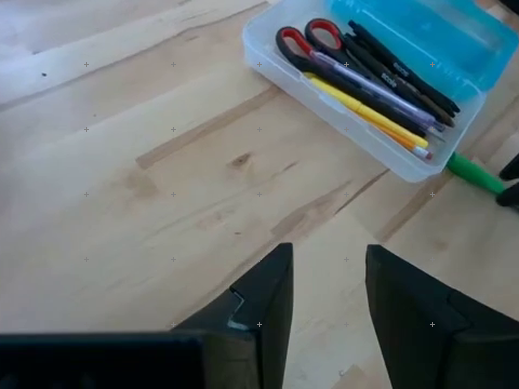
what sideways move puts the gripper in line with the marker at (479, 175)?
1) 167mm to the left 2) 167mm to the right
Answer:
2
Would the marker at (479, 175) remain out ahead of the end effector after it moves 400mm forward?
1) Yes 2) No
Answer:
2
